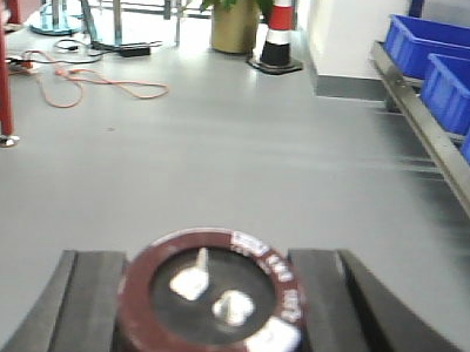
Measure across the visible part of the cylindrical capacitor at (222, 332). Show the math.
Real size ~ 2.7 cm
Endpoints: (120, 332), (300, 332)
Size in pixels = 300 - 120 = 180 px
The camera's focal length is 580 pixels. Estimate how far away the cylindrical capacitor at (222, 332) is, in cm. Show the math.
Distance = focal length * real size / size in pixels = 580 * 2.7 / 180 = 8.7 cm
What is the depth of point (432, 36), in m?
2.398
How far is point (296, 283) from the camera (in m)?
0.096
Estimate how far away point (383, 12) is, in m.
2.594
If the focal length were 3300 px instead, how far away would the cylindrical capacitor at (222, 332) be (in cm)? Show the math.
Distance = focal length * real size / size in pixels = 3300 * 2.7 / 180 = 49.5 cm
